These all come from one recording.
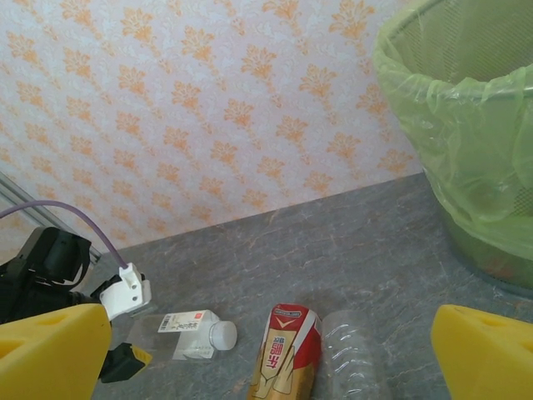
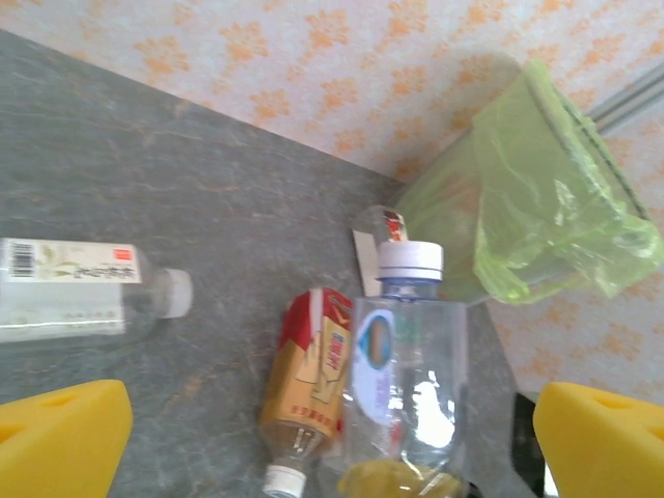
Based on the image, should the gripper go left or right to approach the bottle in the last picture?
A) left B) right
A)
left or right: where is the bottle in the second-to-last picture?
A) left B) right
B)
